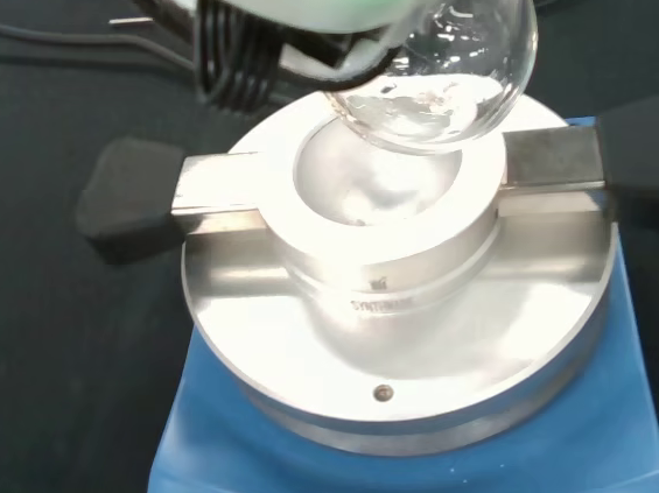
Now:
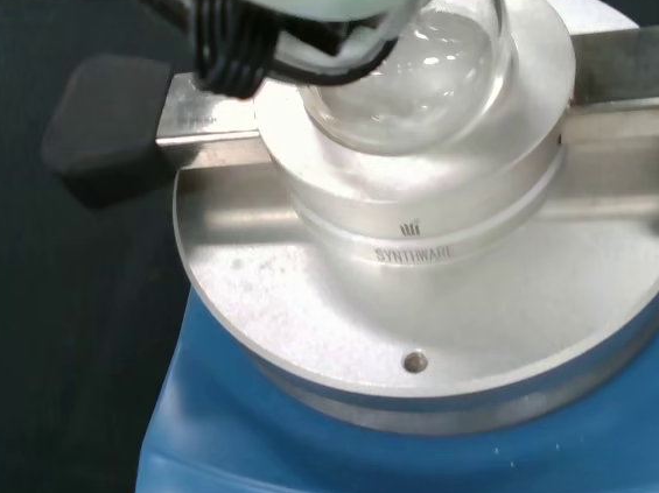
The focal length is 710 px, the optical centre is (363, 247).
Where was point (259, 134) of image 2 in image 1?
[256, 207]
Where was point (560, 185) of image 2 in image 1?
[499, 250]
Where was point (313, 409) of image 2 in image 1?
[298, 437]
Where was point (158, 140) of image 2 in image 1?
[172, 211]
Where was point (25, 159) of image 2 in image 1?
[36, 220]
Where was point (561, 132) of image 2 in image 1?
[497, 207]
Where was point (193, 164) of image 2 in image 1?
[198, 230]
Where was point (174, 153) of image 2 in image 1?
[185, 221]
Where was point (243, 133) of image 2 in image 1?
[243, 206]
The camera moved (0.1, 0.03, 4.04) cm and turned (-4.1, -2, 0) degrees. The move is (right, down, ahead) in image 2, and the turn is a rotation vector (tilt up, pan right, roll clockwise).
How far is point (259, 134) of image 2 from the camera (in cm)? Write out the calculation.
Same point in image 1: (256, 207)
Lens distortion: small
Without the rotation = (256, 207) rotated by (4.1, 2, 0) degrees = (281, 156)
Disparity in x = 281 - 259 = 22 px
Pixels from centre = 281 - 363 = -82 px
Depth = (focal length * move right - pixels from centre * move ahead) / disparity = (710 * 0.1 - (-82) * 4.04) / 22 = (71 - (-331.28)) / 22 = 402.28 / 22 = 18.3 cm
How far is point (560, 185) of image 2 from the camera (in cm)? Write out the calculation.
Same point in image 1: (499, 250)
Lens distortion: small
Without the rotation = (499, 250) rotated by (4.1, 2, 0) degrees = (525, 199)
Disparity in x = 525 - 560 = -35 px
Pixels from centre = 525 - 363 = 162 px
Depth = (focal length * move right - pixels from centre * move ahead) / disparity = (710 * 0.1 - 162 * 4.04) / (-35) = (71 - 654.48) / (-35) = -583.48 / (-35) = 16.7 cm
